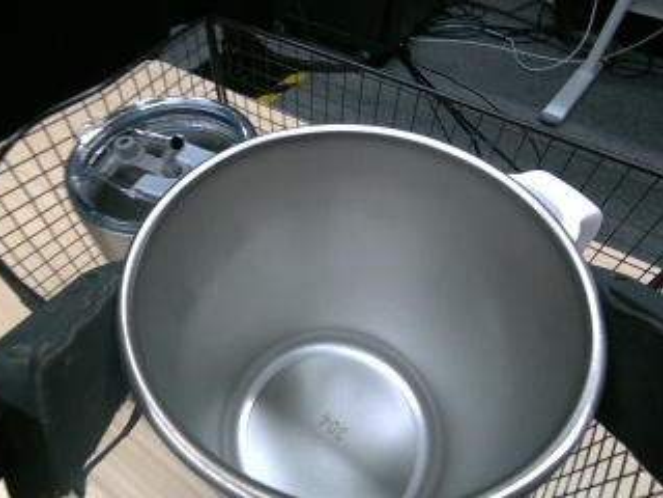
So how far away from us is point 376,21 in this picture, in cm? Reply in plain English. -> Point 376,21 has a depth from the camera of 157.4 cm.
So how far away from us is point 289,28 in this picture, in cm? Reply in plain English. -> Point 289,28 has a depth from the camera of 175.8 cm.
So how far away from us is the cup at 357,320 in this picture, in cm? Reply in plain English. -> The cup at 357,320 has a depth from the camera of 12.1 cm.
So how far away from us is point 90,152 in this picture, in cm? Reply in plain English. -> Point 90,152 has a depth from the camera of 20.0 cm.
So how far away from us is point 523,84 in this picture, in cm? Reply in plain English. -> Point 523,84 has a depth from the camera of 169.1 cm.
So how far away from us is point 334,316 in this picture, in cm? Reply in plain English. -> Point 334,316 has a depth from the camera of 12.1 cm.
